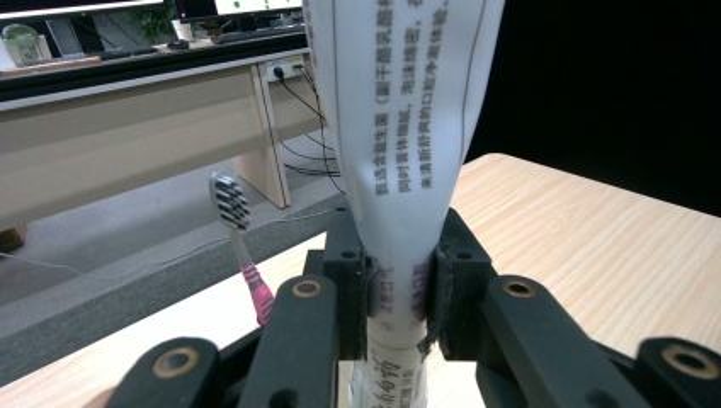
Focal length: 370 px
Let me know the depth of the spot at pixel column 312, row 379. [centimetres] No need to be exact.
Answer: The camera is 5 centimetres from the spot at pixel column 312, row 379.
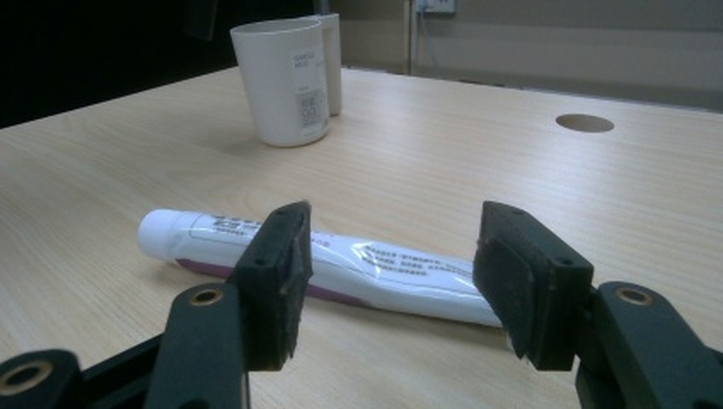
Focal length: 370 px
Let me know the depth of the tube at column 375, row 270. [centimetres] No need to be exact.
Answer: The camera is 17 centimetres from the tube at column 375, row 270.
